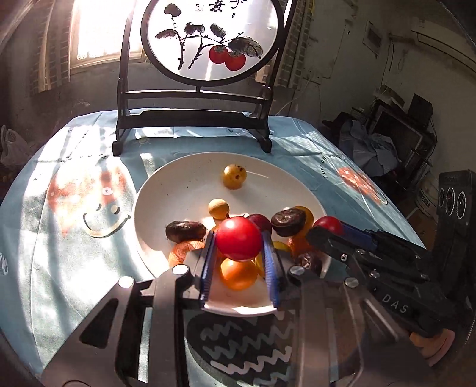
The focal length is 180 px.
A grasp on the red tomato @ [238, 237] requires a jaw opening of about 2.9 cm.
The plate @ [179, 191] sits 25.8 cm from the camera.
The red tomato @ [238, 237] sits 10.8 cm from the camera.
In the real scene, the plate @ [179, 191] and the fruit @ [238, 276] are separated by 15.6 cm, point to point.
